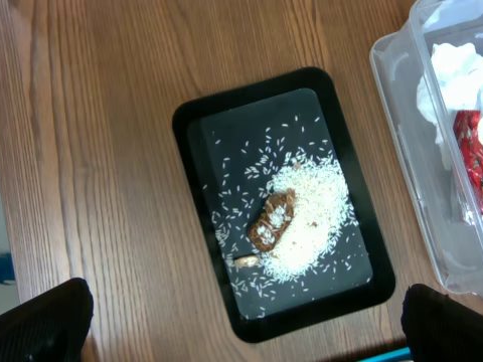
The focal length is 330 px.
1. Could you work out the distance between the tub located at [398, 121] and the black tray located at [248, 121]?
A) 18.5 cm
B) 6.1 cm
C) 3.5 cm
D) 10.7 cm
A)
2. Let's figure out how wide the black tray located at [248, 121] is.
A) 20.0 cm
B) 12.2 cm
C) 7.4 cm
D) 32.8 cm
A)
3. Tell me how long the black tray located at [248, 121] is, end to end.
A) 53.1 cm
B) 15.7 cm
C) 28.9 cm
C)
